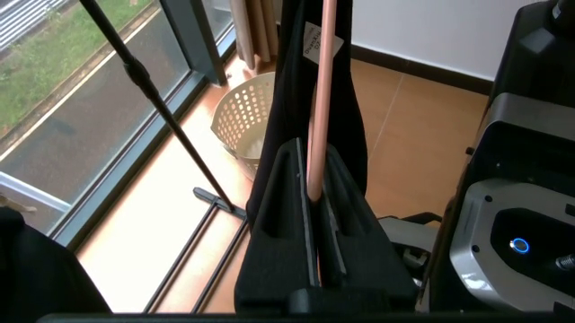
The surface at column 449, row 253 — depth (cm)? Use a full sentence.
Seen from the camera, the surface at column 449, row 253 lies at a depth of 30.9 centimeters.
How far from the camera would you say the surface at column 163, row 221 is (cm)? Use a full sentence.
The camera sees the surface at column 163, row 221 at a depth of 122.5 centimeters.
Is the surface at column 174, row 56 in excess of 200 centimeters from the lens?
No
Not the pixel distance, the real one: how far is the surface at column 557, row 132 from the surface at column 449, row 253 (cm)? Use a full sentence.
A straight line from the surface at column 557, row 132 to the surface at column 449, row 253 would be 19.2 centimeters long.
